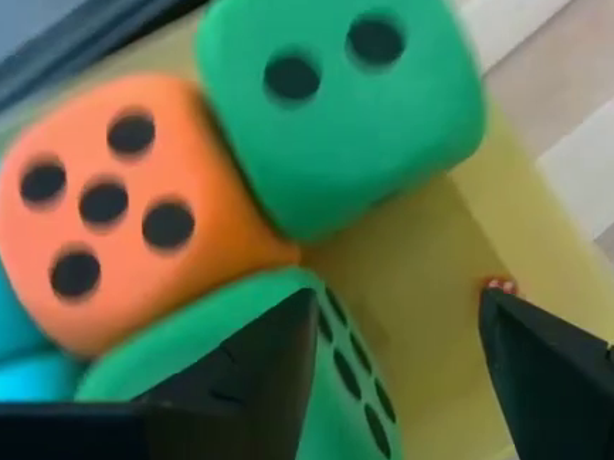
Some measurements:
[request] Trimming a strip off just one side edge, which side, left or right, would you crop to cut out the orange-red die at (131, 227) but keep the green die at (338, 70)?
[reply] Left.
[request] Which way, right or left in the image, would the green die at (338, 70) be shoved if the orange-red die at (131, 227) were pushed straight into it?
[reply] Right.
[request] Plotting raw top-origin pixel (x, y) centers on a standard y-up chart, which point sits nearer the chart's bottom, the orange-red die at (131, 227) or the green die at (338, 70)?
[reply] The green die.
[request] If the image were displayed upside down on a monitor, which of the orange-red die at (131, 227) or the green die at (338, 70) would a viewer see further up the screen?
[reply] The orange-red die.
